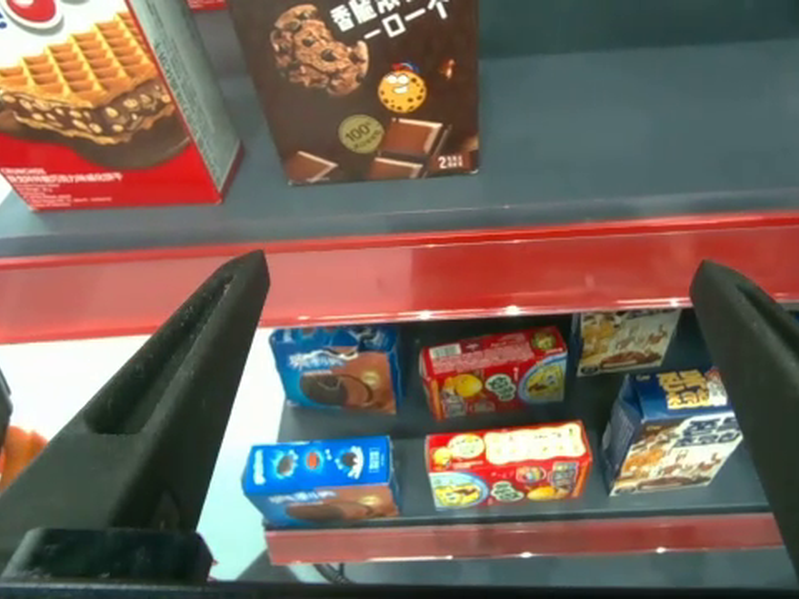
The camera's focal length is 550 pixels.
<question>How long is the red box at pixel x=508, y=465, measured along its longest visible side?
(a) 0.057 m
(b) 0.088 m
(c) 0.138 m
(d) 0.036 m</question>
<answer>c</answer>
<question>how far away is the cookie box at pixel x=320, y=483 from the red edge strip at pixel x=738, y=531
(a) 0.252 m
(b) 0.580 m
(c) 0.382 m
(d) 0.166 m</question>
<answer>c</answer>
<question>How far is the cookie box at pixel x=320, y=483 from me, looking through this camera?
(a) 0.451 m
(b) 3.685 m
(c) 0.908 m
(d) 1.830 m</question>
<answer>a</answer>
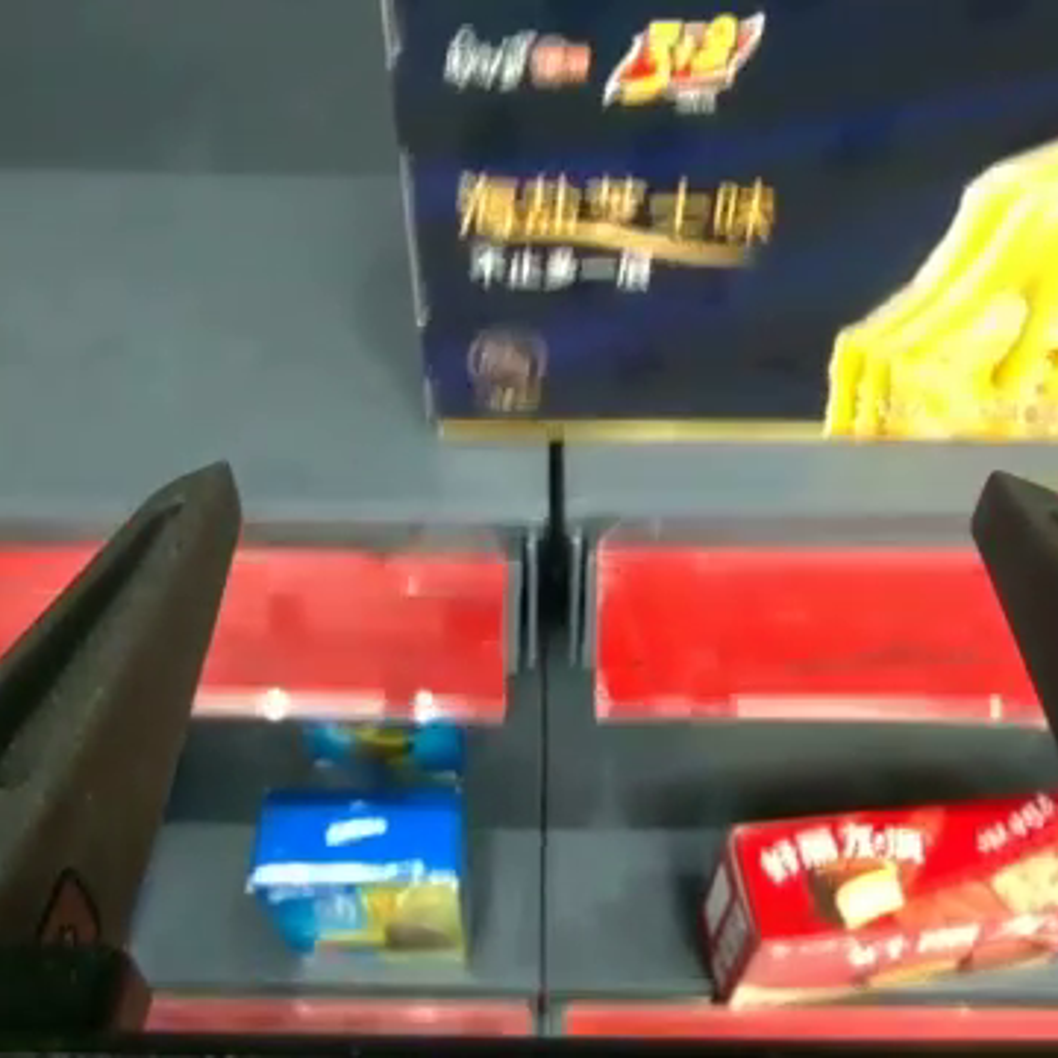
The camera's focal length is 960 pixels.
<question>how far away is the red box at pixel x=912, y=894 from the small blue box at pixel x=357, y=871
(a) 0.132 m
(b) 0.258 m</question>
<answer>b</answer>
<question>How far is the red box at pixel x=912, y=894 from me, looking through this camera?
(a) 1.106 m
(b) 1.749 m
(c) 0.700 m
(d) 0.443 m</question>
<answer>d</answer>
